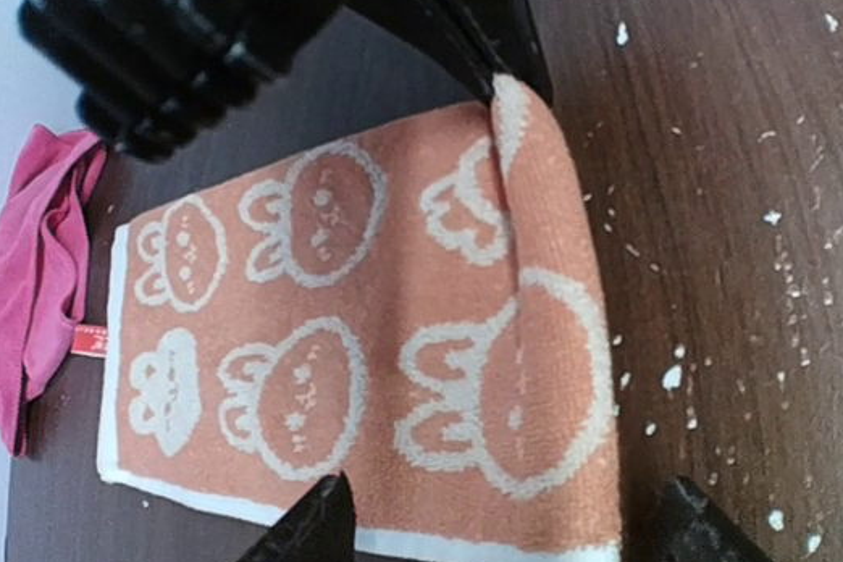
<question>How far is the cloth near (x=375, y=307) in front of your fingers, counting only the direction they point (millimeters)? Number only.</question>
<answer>63</answer>
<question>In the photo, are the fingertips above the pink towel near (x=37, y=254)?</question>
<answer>no</answer>
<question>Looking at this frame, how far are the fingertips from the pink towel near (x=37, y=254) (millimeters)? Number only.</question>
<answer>401</answer>
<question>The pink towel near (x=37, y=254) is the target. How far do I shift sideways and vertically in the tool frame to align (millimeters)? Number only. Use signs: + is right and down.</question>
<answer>(-344, 56)</answer>
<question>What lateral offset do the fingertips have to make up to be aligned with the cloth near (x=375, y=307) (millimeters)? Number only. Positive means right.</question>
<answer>-36</answer>
